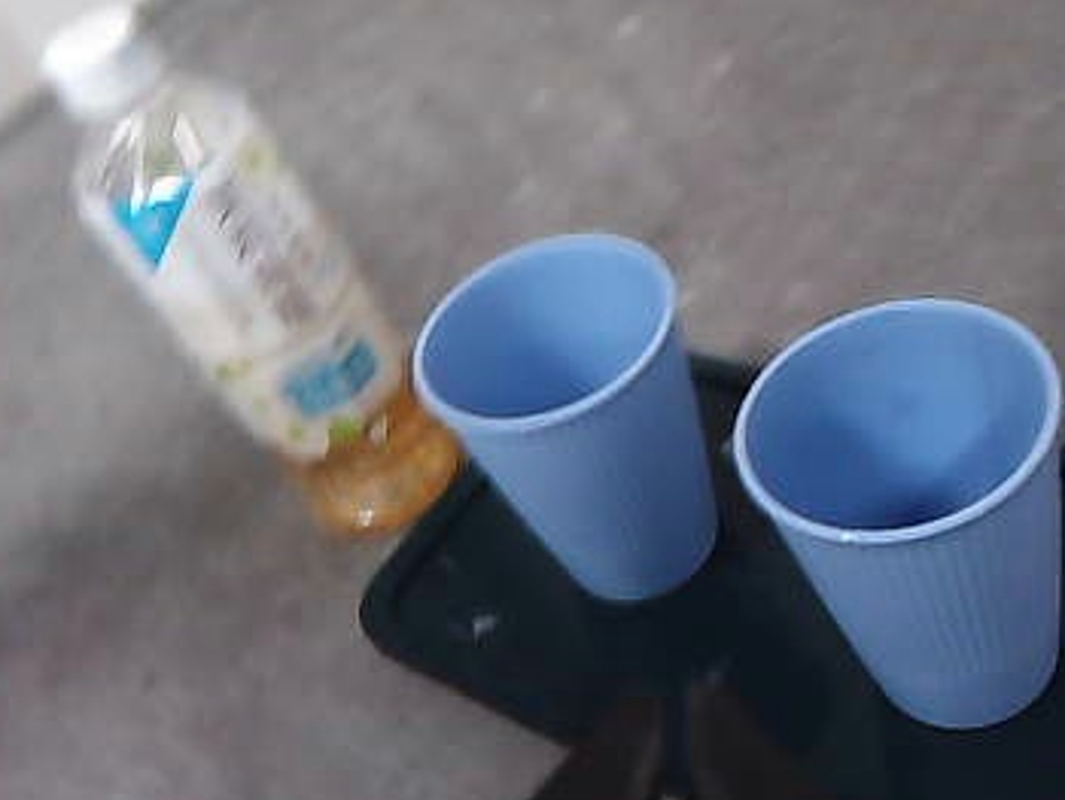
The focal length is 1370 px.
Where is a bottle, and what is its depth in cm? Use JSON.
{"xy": [187, 190], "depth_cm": 41.7}
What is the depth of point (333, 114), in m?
0.757
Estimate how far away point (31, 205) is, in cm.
78.8
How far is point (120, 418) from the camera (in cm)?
62.2
